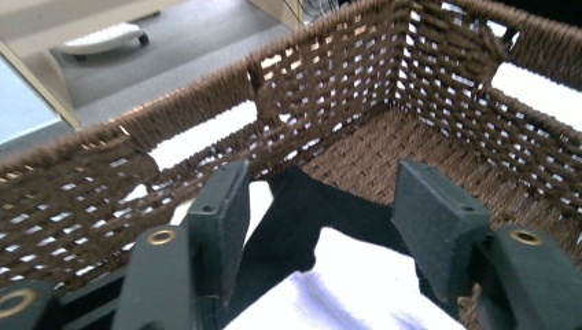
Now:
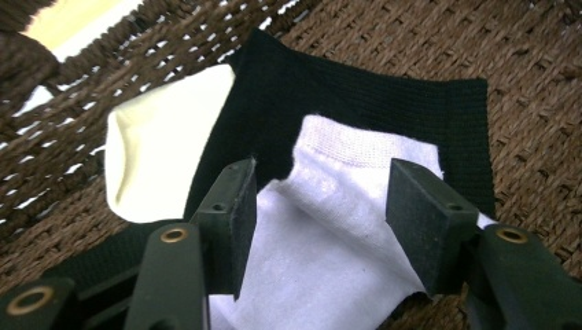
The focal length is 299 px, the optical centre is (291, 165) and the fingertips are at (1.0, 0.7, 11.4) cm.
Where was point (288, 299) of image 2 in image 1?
out of view
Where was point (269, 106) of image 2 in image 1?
[298, 218]
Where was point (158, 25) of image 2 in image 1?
[227, 154]
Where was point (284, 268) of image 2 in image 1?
out of view
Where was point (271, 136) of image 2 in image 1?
[297, 239]
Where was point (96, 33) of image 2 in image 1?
[187, 155]
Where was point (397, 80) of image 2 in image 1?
[386, 207]
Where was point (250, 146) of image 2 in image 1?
[281, 244]
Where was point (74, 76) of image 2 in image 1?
[165, 180]
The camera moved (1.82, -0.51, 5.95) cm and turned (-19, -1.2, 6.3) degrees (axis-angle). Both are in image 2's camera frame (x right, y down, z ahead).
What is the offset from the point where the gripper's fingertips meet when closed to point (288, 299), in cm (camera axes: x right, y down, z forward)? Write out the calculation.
Match in image 1: out of view, so can't triangulate
Estimated depth ≈ 12.9 cm
Right of the camera = (x - centre x) * depth / focal length = (288 - 291) * 12.9 / 299 = -0.1 cm
Down from the camera = (y - centre y) * depth / focal length = (299 - 165) * 12.9 / 299 = 5.8 cm
From the fingertips = (right, down, depth) - fingertips = (-0.1, 5.8, 12.9) - (1.0, 0.7, 11.4) = (-1.1, 5.1, 1.5) cm
Between the fingers? no
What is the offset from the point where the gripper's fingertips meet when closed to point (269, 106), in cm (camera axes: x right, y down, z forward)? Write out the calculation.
Match in image 1: (298, 218)
Lens distortion: small
Without the rotation = (298, 218) rotated by (19, 1.2, -6.3) degrees = (305, 117)
Parallax in x = 305 - 269 = 36 px
Pixels from centre = 305 - 291 = 14 px
Depth = (focal length * move right - pixels from centre * move ahead) / parallax = (299 * 1.82 - 14 * 5.95) / 36 = (544.18 - 83.3) / 36 = 460.88 / 36 = 12.8 cm
Right of the camera = (x - centre x) * depth / focal length = (269 - 291) * 12.8 / 299 = -0.9 cm
Down from the camera = (y - centre y) * depth / focal length = (106 - 165) * 12.8 / 299 = -2.5 cm
From the fingertips = (right, down, depth) - fingertips = (-0.9, -2.5, 12.8) - (1.0, 0.7, 11.4) = (-1.9, -3.2, 1.4) cm
Between the fingers? no
